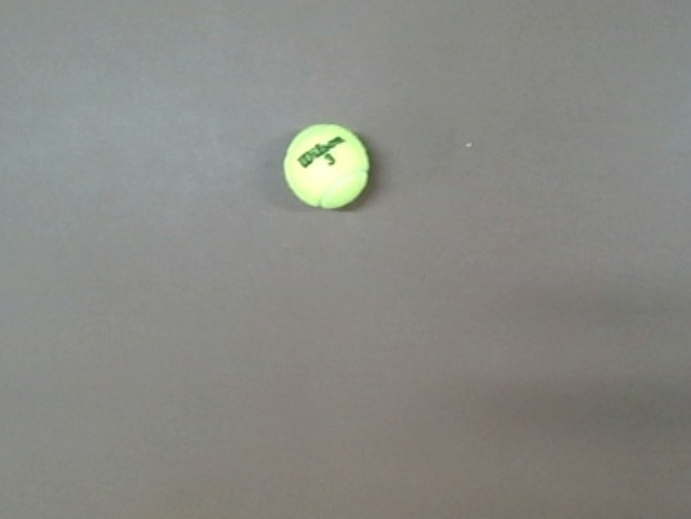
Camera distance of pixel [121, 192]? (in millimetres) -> approx. 659 millimetres
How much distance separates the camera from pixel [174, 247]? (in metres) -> approx. 0.66 metres
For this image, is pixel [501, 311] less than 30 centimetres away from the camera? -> no
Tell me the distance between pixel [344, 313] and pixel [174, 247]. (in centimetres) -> approx. 16 centimetres
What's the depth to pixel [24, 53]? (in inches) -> approx. 26 inches
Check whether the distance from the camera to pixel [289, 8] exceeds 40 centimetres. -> yes
